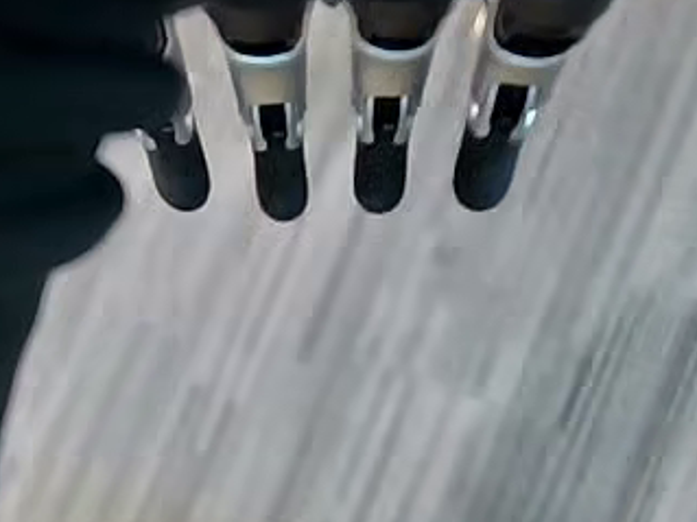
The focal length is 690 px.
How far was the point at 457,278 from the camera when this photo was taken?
0.789 metres

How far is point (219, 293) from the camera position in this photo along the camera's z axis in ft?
3.284

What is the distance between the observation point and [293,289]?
0.922 metres

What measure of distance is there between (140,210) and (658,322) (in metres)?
0.850

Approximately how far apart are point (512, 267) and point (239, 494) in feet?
1.417

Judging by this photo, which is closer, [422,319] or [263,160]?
[263,160]

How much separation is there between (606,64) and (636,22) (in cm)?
5.1

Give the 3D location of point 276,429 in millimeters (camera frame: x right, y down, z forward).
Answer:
(-91, 213, 852)

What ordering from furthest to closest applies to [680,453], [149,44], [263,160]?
1. [680,453]
2. [263,160]
3. [149,44]

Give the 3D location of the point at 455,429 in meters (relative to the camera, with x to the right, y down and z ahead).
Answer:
(0.111, 0.177, 0.724)

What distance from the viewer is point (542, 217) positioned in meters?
0.761

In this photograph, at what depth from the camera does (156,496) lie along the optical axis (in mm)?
920

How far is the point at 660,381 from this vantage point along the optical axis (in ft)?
2.109

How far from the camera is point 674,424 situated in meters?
0.624

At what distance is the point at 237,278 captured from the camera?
0.993 meters

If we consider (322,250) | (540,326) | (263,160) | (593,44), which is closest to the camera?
(263,160)

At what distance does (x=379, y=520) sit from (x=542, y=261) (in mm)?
325

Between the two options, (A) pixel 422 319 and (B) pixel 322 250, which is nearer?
(A) pixel 422 319

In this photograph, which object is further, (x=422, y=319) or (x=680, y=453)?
(x=422, y=319)

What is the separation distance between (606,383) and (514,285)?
0.457 ft

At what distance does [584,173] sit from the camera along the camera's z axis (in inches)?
29.65

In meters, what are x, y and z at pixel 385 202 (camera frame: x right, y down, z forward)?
(0.010, -0.017, 0.202)

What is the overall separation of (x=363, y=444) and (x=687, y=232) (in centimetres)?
38.7
